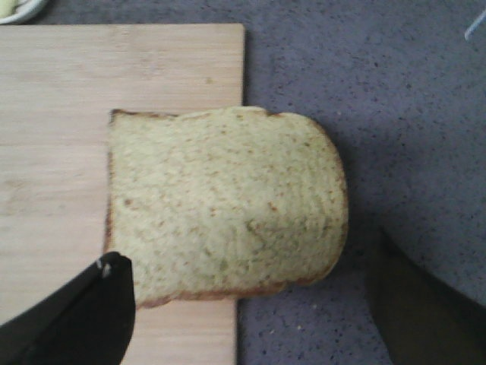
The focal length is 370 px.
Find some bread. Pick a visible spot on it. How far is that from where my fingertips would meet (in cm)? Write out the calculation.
Where the fingertips would meet: at (250, 276), depth ≈ 11.7 cm
Bread: at (228, 204), depth ≈ 22.4 cm
Ahead = object depth − fingertip depth = 22.4 − 11.7 = 10.7 cm
Right of the fingertips ≈ -1.0 cm
Down from the fingertips ≈ -1.3 cm
Straight-line distance = √(ahead² + right² + down²) = √(10.7² + (-1.0)² + (-1.3)²) = 10.8 cm
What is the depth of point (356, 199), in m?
0.253
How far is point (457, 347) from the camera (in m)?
0.070
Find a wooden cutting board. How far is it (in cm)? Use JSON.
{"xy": [66, 74], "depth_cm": 25.6}
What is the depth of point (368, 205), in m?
0.252
